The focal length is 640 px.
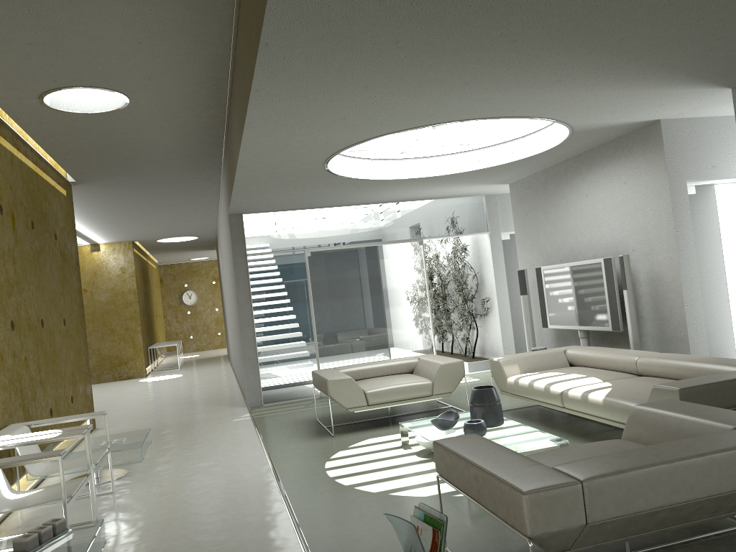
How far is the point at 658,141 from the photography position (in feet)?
19.9

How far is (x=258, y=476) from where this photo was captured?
520 centimetres

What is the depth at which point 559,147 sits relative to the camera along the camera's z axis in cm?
684

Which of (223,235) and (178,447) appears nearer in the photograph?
(178,447)

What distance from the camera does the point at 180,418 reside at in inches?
337

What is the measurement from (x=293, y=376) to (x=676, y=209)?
5375 millimetres

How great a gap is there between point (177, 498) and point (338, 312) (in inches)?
182

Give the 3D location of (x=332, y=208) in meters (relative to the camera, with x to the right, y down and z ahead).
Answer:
(-0.52, -0.99, 9.28)

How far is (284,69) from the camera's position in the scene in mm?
3641

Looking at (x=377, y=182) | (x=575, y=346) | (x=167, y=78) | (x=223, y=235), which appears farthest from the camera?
(x=223, y=235)

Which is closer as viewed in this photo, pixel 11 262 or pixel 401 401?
pixel 11 262

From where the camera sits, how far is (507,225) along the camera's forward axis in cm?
995

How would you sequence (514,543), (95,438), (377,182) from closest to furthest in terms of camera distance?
(514,543) < (95,438) < (377,182)

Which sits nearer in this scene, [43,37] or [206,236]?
[43,37]

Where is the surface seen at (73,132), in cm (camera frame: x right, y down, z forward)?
(-293, -143, 634)

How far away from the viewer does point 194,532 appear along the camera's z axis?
4019 mm

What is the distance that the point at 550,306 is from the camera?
7862 millimetres

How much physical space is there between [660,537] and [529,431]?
1663 millimetres

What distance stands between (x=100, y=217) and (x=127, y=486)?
7.36 metres

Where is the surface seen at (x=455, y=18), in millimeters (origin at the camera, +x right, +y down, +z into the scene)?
(440, -1297, 3208)

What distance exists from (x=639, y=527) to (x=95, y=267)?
48.2 feet

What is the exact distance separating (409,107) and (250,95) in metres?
1.24

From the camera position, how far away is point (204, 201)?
36.4 ft
